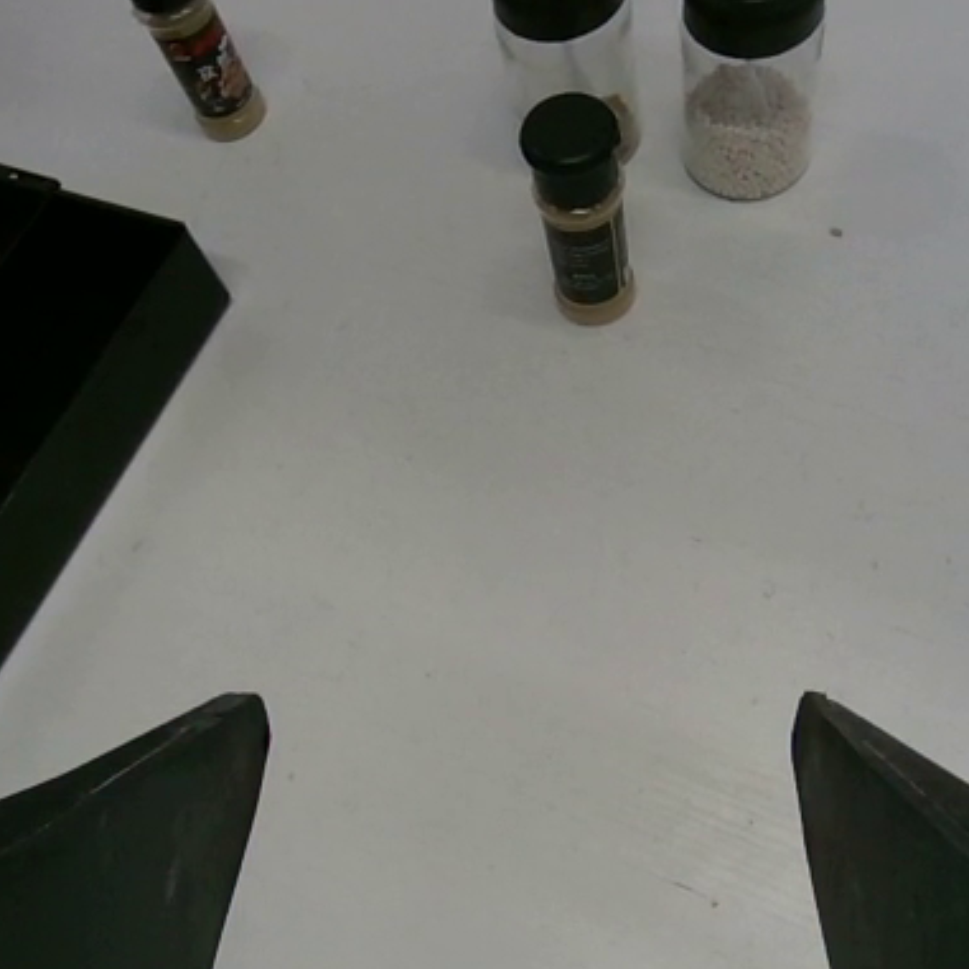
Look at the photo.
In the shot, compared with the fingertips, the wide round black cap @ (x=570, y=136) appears higher.
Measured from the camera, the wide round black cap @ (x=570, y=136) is 40 cm away.
